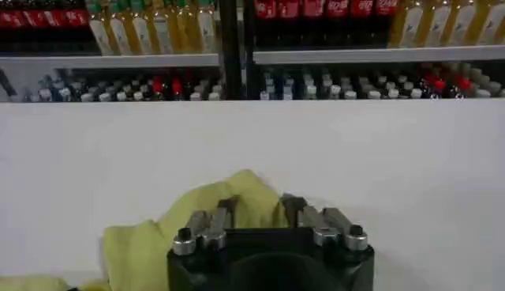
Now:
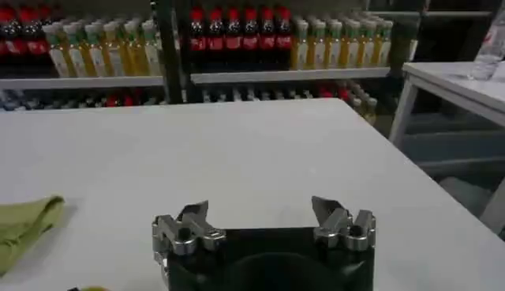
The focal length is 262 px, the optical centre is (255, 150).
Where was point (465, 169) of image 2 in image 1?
out of view
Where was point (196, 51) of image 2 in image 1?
[262, 19]
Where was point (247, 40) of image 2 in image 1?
[333, 4]
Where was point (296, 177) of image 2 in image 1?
out of view
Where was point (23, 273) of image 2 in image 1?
out of view
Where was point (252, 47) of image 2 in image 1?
[340, 15]
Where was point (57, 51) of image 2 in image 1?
[97, 23]
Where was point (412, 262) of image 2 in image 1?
out of view
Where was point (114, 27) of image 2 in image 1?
out of view
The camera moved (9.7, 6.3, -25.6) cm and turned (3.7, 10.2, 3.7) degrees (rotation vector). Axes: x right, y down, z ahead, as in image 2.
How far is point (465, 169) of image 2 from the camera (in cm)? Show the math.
Match in image 1: out of view, so can't triangulate
Estimated depth: about 135.0 cm
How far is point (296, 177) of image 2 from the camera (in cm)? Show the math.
Match in image 1: out of view, so can't triangulate
Estimated depth: about 39.8 cm
